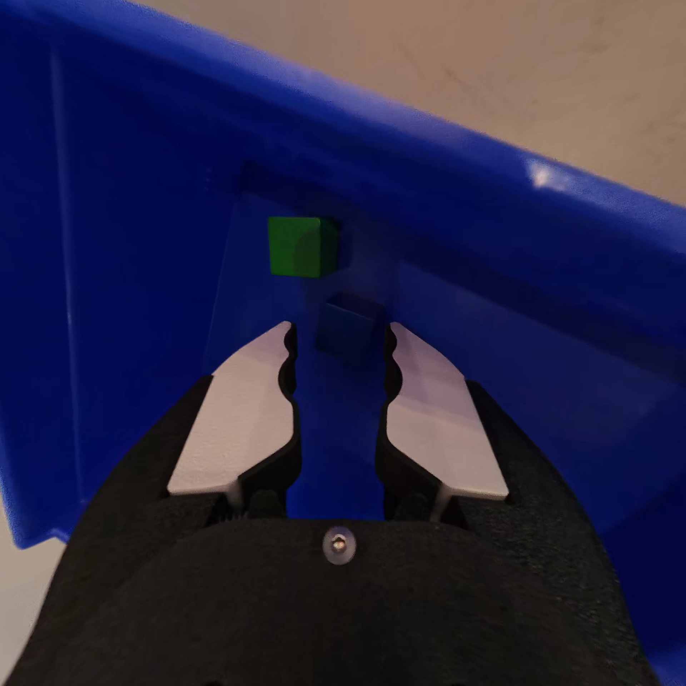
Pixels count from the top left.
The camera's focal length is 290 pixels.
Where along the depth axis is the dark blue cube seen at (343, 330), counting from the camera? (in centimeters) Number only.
13.3
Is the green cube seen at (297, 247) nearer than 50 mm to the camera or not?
no
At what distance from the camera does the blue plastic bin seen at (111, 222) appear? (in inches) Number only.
4.2
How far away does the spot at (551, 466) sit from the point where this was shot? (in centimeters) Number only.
6.7
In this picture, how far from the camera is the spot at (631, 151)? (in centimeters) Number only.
10.6
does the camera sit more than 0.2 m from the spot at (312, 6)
no
